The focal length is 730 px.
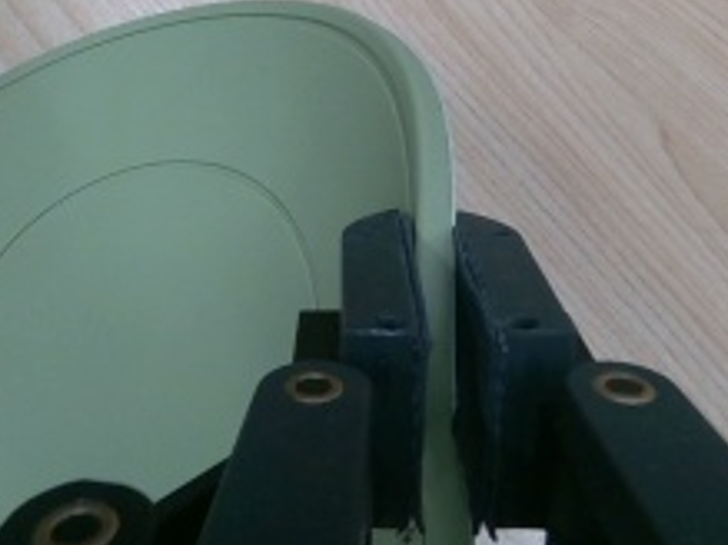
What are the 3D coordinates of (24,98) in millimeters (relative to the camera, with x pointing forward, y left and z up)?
(160, 77, 40)

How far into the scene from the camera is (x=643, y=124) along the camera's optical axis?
0.630 feet

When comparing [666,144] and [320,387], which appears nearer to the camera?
[320,387]

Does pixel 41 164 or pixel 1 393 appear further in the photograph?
pixel 41 164

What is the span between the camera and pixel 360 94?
0.146 meters

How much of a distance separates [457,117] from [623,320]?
0.218 ft

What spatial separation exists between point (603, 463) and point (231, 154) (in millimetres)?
106

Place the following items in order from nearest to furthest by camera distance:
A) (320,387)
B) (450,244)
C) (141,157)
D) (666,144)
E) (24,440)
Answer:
1. (320,387)
2. (450,244)
3. (24,440)
4. (141,157)
5. (666,144)

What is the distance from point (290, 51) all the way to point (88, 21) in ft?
0.234

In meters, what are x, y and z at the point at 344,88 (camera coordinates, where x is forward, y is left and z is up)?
(0.148, 0.004, 0.038)

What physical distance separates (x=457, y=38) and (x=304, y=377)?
14.7 centimetres

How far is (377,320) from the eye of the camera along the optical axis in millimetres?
79

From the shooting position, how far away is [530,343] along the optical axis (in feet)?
0.247

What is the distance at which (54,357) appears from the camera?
0.136 m

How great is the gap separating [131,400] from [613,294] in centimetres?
11.5

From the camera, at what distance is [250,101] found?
15.2 centimetres

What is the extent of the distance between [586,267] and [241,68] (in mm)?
97

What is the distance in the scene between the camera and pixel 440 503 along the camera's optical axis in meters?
0.085

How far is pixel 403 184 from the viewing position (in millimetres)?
131

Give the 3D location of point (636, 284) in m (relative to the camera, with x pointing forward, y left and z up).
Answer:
(0.180, -0.068, -0.003)

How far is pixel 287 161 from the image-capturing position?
0.470 feet

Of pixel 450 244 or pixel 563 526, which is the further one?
pixel 450 244

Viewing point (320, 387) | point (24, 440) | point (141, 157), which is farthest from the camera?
point (141, 157)
